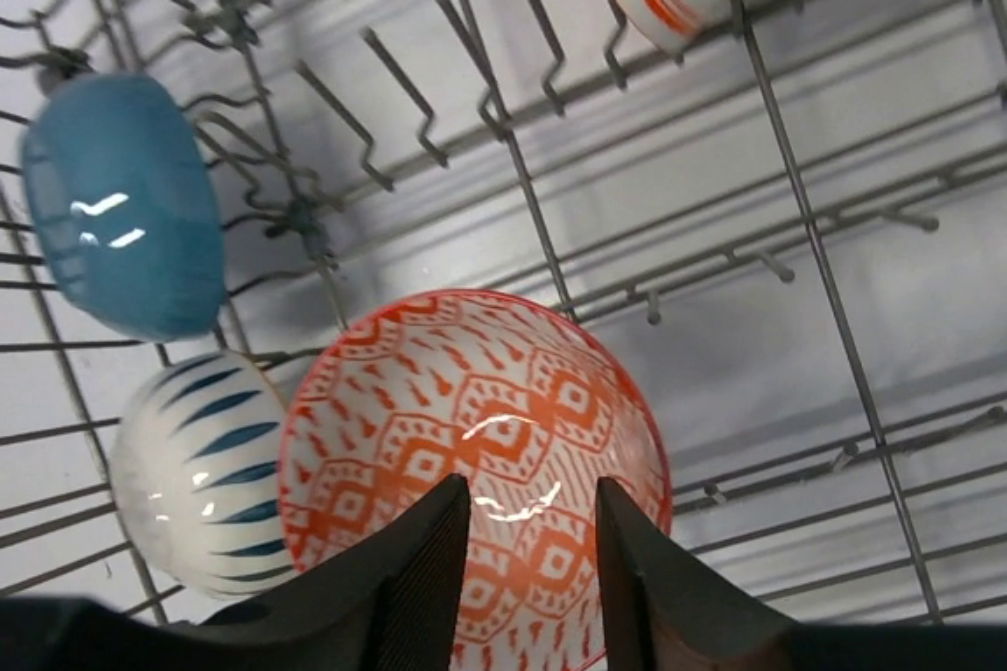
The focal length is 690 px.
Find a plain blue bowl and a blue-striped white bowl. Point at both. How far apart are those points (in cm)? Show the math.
Plain blue bowl: pixel (121, 202), depth ≈ 25.8 cm
Blue-striped white bowl: pixel (186, 480), depth ≈ 26.0 cm
Gap across the image ≈ 10.9 cm
Depth gap = 26.0 − 25.8 = 0.2 cm
Total distance = √(gap across the image² + depth gap²) = √(10.9² + 0.2²) = 10.9 cm
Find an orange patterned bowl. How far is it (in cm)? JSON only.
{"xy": [473, 410], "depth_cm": 23.7}
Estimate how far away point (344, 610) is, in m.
0.07
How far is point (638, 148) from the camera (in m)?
0.31
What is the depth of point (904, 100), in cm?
28.7
